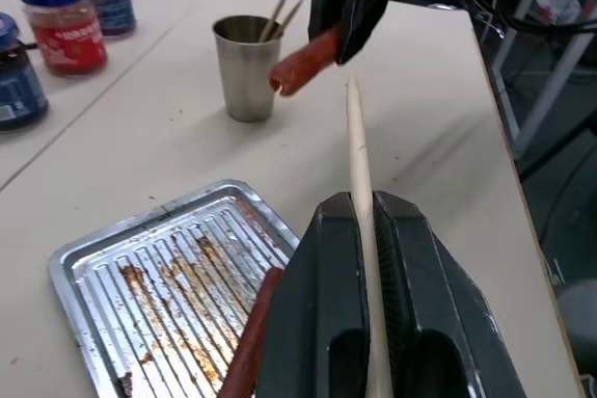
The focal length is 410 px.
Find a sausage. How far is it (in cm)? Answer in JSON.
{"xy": [301, 65], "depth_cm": 19.9}
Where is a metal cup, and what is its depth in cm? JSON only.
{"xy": [247, 58], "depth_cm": 35.4}
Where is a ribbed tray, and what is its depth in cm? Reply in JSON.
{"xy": [158, 289], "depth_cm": 24.4}
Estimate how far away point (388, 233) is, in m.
0.076
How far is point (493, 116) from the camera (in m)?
0.462
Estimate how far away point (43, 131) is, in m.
0.350
